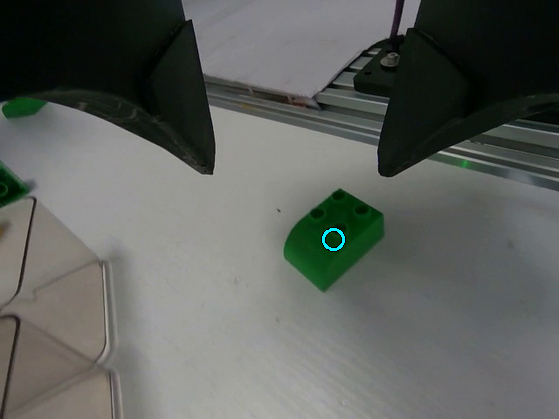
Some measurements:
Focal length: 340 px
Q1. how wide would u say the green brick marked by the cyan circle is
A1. 4.9 centimeters.

